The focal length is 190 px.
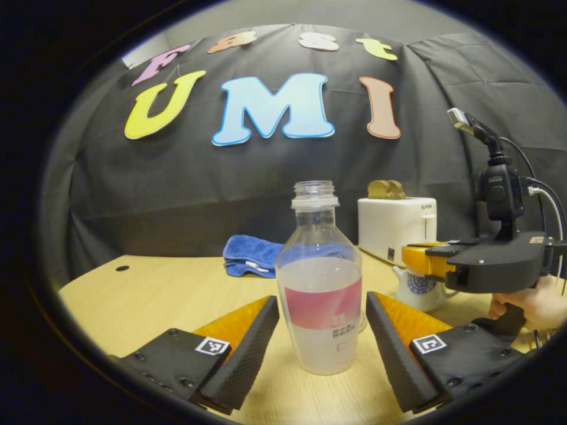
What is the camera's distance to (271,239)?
0.540 m

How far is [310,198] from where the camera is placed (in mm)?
124

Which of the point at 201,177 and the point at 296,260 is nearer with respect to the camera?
the point at 296,260

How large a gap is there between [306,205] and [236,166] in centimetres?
43.5

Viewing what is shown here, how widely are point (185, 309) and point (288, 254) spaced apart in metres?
0.296

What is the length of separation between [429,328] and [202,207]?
0.578 meters

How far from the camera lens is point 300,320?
0.379 ft

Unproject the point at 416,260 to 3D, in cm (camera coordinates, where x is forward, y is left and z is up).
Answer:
(17.5, -15.4, -6.6)

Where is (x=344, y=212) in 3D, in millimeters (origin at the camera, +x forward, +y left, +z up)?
(519, -174, -1)

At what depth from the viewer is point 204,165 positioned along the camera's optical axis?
1.674ft

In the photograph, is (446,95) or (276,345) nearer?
(276,345)

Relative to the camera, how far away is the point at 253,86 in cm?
46.8

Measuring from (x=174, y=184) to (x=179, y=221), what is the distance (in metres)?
0.130

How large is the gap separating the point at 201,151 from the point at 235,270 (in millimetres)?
388

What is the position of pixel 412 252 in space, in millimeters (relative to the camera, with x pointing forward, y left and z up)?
(182, -152, -56)

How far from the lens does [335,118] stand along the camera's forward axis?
1.573 ft

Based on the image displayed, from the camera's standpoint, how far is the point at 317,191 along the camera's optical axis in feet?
0.408

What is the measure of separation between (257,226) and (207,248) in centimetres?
19.1

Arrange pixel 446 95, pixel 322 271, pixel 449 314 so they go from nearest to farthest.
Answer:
pixel 322 271
pixel 449 314
pixel 446 95

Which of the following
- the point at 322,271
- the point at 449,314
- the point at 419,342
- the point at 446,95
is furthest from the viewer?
the point at 446,95

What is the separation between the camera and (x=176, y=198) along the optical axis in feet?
1.749

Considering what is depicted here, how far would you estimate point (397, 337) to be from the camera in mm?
64

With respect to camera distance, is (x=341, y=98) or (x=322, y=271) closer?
(x=322, y=271)
